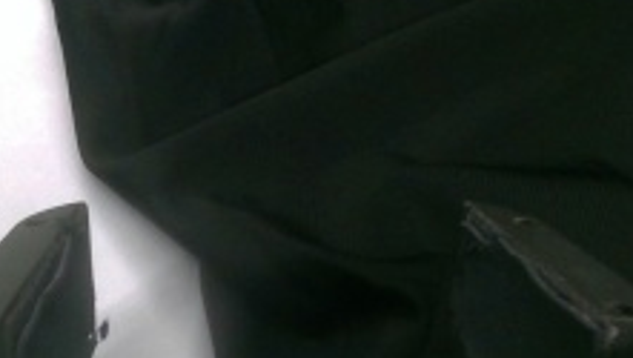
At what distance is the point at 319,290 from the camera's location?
0.416 ft

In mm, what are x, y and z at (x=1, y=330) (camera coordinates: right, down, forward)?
(-33, 16, 61)

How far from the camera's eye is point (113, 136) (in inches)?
5.19

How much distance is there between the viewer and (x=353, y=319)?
0.13 meters

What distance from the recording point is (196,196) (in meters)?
0.13

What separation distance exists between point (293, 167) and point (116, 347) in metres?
0.06

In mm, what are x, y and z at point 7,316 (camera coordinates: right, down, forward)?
(-33, 15, 62)

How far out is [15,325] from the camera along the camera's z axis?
0.206 ft

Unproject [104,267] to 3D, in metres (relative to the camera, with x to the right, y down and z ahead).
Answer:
(-0.040, 0.017, 0.112)

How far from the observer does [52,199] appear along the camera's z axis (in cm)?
12.3

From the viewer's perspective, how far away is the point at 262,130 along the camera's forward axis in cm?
14.9

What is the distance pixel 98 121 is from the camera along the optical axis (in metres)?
0.13

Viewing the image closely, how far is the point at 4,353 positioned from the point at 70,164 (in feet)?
0.24

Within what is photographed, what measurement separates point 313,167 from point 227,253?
0.04 m

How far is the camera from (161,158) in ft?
0.43
